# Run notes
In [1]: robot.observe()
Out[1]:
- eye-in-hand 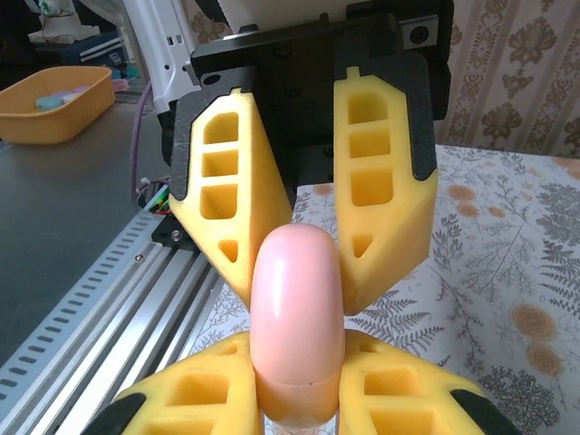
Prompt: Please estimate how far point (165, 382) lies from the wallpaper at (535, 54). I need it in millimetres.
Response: From point (165, 382) to the wallpaper at (535, 54) it is 729 mm.

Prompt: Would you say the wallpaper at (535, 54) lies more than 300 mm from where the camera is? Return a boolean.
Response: True

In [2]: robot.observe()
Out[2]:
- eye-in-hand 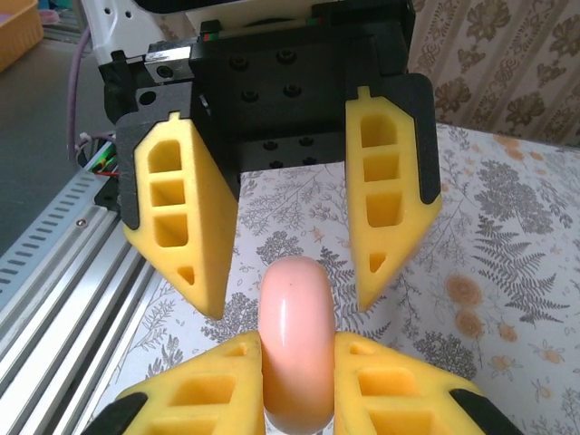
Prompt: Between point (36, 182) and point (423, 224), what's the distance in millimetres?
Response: The segment joining point (36, 182) and point (423, 224) has a length of 486 mm.

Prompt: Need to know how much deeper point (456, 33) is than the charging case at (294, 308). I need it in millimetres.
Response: Seen from the camera, point (456, 33) lies further off than the charging case at (294, 308) by about 514 mm.

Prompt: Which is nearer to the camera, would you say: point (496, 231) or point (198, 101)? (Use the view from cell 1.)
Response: Of the two, point (496, 231) and point (198, 101), the one nearest the camera is point (198, 101).

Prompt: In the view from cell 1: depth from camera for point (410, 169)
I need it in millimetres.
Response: The camera is separated from point (410, 169) by 89 mm.

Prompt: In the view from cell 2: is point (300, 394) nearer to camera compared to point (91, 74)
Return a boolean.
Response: True

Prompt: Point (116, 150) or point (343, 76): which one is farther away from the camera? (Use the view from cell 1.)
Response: As for point (116, 150) and point (343, 76), the farther away is point (116, 150).

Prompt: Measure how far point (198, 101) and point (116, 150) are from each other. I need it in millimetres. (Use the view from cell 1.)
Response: The distance separating point (198, 101) and point (116, 150) is roughly 589 mm.

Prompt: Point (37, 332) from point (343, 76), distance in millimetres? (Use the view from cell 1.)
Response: Point (37, 332) and point (343, 76) sit about 398 mm from each other.

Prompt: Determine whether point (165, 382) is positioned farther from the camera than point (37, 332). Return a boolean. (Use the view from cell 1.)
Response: False

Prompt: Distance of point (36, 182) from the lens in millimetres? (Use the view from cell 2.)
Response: Relative to the camera, point (36, 182) sits at a depth of 432 mm.

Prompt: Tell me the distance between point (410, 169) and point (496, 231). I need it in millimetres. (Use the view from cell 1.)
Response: A string stretched from point (410, 169) to point (496, 231) would measure 432 mm.

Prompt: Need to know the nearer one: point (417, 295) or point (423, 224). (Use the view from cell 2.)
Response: When point (417, 295) and point (423, 224) are compared by distance to the camera, the closer is point (423, 224).

